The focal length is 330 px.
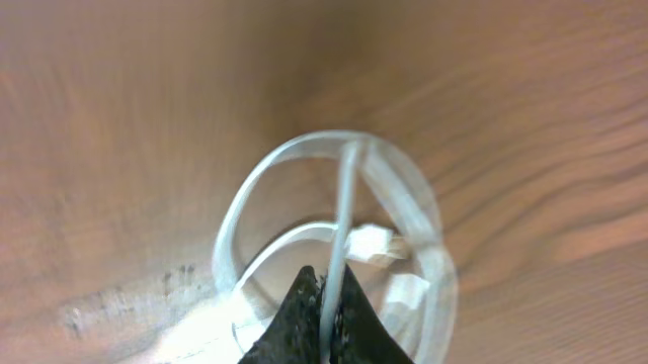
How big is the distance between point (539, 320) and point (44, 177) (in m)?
0.275

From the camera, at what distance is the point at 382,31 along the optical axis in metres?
0.166

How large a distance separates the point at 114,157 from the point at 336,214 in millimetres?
114

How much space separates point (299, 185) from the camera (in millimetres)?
169

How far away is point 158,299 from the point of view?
0.169 metres

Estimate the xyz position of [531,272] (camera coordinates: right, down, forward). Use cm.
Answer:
(11.9, 5.2, 18.4)

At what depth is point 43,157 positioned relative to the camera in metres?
0.158

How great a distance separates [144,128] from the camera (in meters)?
0.161

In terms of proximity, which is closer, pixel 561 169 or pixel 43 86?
pixel 43 86

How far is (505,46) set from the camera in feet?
0.562

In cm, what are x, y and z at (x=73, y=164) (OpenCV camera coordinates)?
(-12.2, -0.8, 16.0)

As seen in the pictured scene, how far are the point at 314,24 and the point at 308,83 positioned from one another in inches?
1.14

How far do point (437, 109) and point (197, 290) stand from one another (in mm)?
157

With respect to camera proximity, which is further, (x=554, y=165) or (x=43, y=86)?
(x=554, y=165)

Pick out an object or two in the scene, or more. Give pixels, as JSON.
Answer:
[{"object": "coiled white cable", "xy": [370, 243]}]

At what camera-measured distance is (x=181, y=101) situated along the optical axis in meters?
0.161

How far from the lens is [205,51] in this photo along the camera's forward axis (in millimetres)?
160
